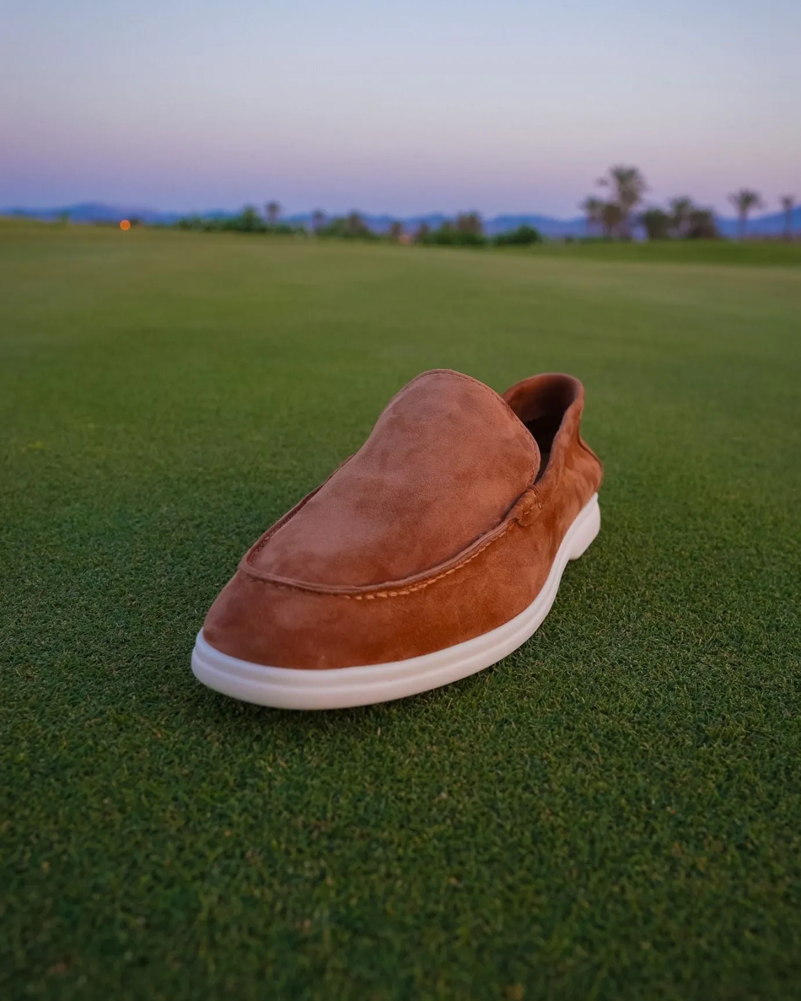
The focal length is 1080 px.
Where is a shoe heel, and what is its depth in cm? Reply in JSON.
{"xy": [585, 528], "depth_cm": 59.2}
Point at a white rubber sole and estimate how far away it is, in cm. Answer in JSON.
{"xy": [396, 671], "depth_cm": 44.0}
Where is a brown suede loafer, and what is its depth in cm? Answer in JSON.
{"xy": [411, 549], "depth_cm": 46.3}
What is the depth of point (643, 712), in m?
0.448
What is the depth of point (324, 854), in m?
0.372
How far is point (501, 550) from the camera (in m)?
0.490
